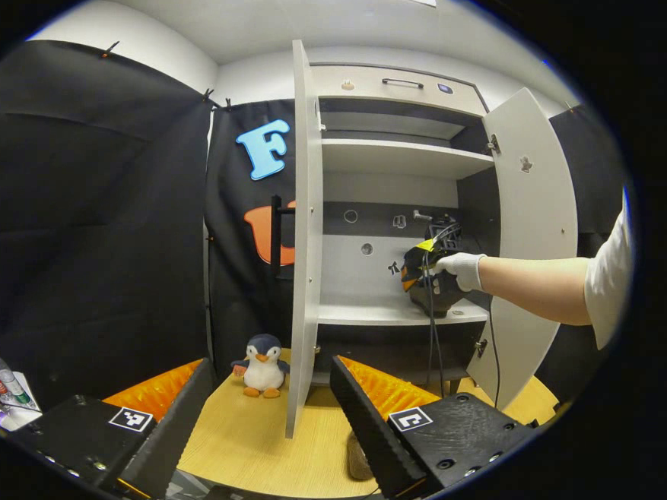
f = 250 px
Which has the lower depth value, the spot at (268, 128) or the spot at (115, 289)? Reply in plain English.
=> The nearer one is the spot at (115, 289).
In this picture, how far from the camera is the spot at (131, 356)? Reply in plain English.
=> 559 millimetres.
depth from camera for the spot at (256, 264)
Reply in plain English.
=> Its depth is about 1065 millimetres.
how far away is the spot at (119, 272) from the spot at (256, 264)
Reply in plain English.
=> They're about 611 millimetres apart.
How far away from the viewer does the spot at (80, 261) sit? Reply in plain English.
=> It's roughly 409 millimetres from the lens.
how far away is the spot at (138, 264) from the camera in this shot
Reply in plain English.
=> Roughly 633 millimetres.
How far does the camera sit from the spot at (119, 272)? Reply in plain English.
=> The camera is 552 millimetres from the spot at (119, 272).
